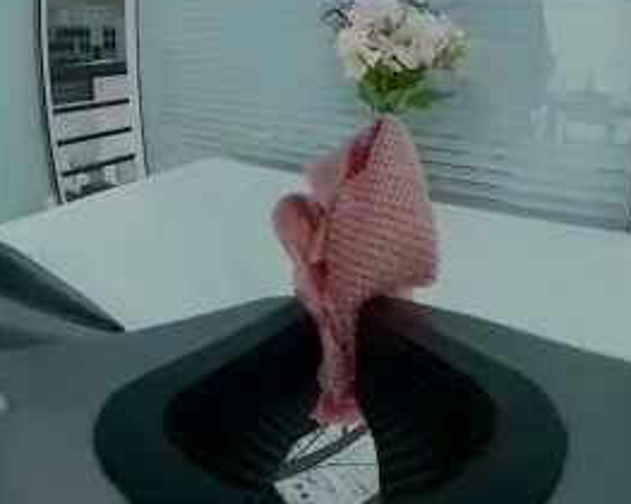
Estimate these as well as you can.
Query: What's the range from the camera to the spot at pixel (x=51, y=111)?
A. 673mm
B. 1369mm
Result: B.
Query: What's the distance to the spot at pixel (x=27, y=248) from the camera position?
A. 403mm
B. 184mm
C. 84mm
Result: A.
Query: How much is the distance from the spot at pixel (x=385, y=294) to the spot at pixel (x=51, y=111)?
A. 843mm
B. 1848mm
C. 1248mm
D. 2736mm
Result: B.
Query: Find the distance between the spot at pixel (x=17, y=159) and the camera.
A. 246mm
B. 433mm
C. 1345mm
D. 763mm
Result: C.
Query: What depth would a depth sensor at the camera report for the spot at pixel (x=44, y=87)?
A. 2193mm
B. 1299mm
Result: B.
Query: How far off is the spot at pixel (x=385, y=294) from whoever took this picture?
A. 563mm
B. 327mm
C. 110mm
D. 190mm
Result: C.
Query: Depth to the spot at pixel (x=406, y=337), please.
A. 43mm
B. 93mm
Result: B.
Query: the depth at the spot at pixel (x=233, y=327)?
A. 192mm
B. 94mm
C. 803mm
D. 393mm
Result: B.
